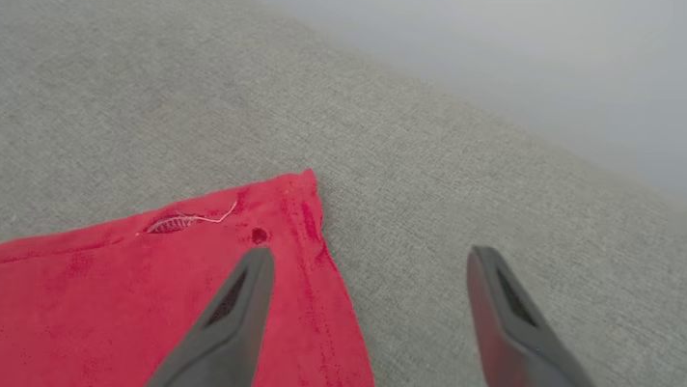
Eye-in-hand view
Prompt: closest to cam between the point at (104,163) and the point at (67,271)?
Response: point at (67,271)

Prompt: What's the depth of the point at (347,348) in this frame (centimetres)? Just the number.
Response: 18.0

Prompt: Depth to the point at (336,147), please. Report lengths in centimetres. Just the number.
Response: 24.7

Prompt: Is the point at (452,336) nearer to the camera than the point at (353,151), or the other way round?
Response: point at (452,336)

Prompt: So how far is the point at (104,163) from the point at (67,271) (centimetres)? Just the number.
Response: 6.4

